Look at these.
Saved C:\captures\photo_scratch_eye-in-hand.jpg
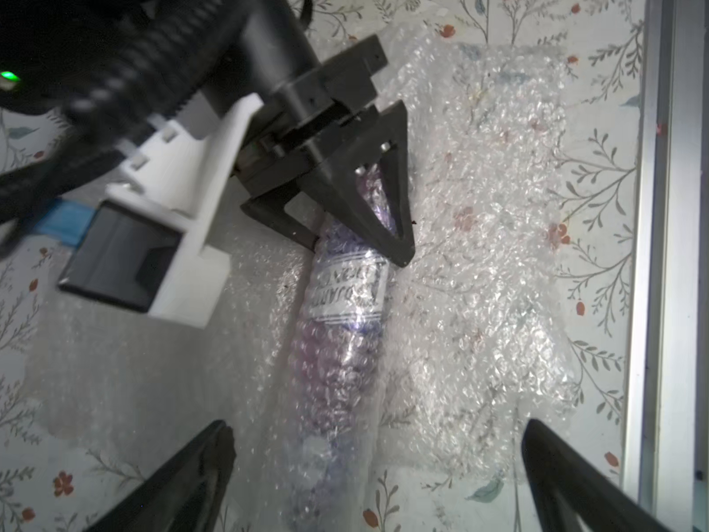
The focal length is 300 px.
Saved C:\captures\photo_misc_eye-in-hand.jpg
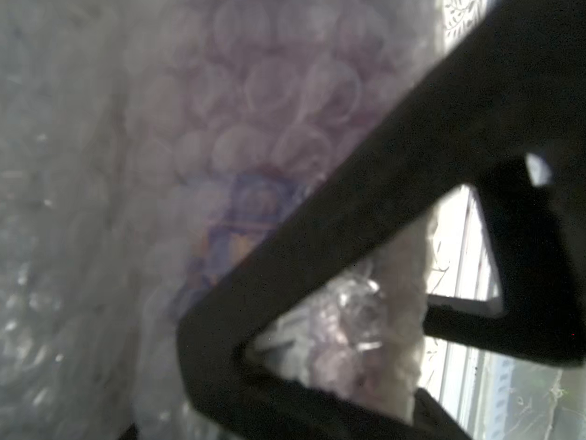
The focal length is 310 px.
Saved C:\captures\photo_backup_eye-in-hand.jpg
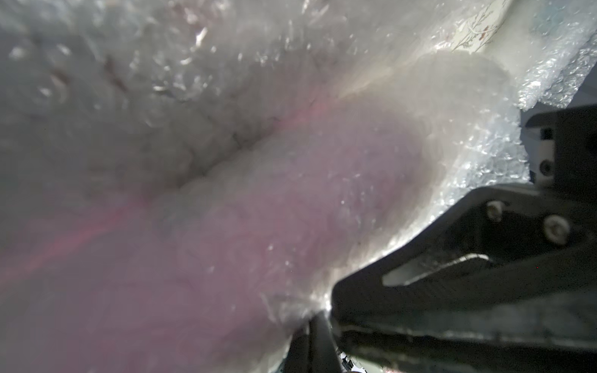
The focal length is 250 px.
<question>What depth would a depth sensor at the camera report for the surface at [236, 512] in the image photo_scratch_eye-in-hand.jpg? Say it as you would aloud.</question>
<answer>Twenty-one centimetres.</answer>
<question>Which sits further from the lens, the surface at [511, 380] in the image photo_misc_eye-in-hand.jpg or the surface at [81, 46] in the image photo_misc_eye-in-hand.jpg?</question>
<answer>The surface at [511, 380] in the image photo_misc_eye-in-hand.jpg.</answer>
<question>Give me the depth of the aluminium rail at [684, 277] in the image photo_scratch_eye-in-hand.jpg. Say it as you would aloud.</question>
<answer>Eighteen centimetres.</answer>
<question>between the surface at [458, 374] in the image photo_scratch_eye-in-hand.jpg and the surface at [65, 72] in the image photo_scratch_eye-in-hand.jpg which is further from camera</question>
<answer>The surface at [458, 374] in the image photo_scratch_eye-in-hand.jpg.</answer>
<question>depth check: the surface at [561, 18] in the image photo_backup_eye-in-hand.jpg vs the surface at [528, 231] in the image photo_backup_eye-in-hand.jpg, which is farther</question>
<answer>The surface at [561, 18] in the image photo_backup_eye-in-hand.jpg.</answer>
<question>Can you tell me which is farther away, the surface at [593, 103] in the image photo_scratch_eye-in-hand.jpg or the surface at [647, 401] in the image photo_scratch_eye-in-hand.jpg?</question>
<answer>The surface at [593, 103] in the image photo_scratch_eye-in-hand.jpg.</answer>
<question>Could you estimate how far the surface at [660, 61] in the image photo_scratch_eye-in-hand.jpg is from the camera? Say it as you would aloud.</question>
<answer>Twenty-one centimetres.</answer>
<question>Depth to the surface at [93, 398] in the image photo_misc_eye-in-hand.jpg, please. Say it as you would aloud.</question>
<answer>Eight centimetres.</answer>
